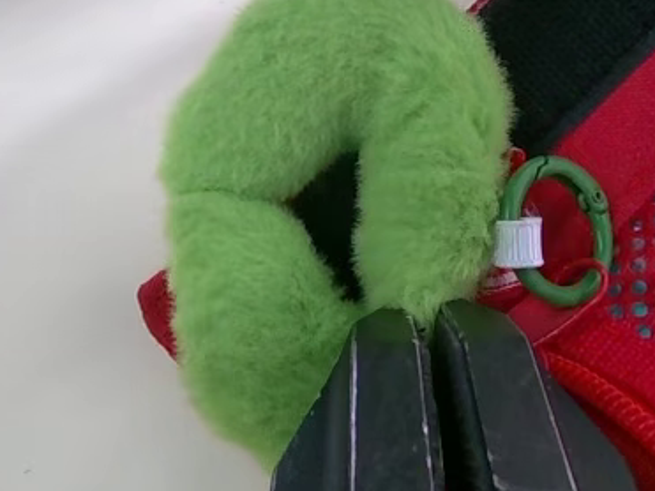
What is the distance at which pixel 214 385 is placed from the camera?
0.09 m

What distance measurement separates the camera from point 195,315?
0.10 m

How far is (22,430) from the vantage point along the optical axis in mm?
118

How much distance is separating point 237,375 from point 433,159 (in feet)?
0.13

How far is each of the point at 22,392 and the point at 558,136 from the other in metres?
0.10

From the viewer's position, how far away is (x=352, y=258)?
0.10 meters

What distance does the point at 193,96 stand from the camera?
0.10 metres

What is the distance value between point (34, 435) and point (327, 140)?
71 mm

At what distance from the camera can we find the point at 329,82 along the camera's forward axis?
9.9 cm

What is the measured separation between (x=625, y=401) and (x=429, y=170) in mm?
40

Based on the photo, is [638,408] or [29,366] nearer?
[638,408]

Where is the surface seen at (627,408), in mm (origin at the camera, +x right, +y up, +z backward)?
(39, -21, -86)

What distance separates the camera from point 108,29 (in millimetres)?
162

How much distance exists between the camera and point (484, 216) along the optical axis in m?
0.10

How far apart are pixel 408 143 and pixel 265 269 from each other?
1.04 inches

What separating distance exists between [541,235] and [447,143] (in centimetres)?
2.1

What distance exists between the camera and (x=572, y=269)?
0.10 m

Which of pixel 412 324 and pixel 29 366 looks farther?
pixel 29 366

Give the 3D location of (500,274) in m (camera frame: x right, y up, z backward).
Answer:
(0.025, -0.004, -0.097)

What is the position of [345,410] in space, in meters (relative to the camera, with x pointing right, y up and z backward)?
(0.002, -0.016, -0.068)
